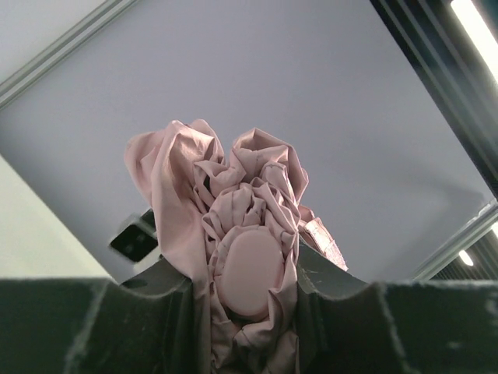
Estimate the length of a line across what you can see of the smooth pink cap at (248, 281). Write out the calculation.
Actual size ≈ 2.6 cm
Opposite edges: (238, 314), (267, 228)
Size in pixels = √((267 − 238)² + (314 − 228)²) = 91 px
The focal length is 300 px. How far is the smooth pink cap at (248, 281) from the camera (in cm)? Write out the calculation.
Distance = focal length × actual size / size in pixels = 300 × 2.6 / 91 = 8.6 cm
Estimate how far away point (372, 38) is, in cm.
77.5
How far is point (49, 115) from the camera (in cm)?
72.4
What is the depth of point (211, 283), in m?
0.088
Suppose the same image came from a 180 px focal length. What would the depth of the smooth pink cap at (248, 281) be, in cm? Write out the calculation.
Distance = focal length × actual size / size in pixels = 180 × 2.6 / 91 = 5.1 cm
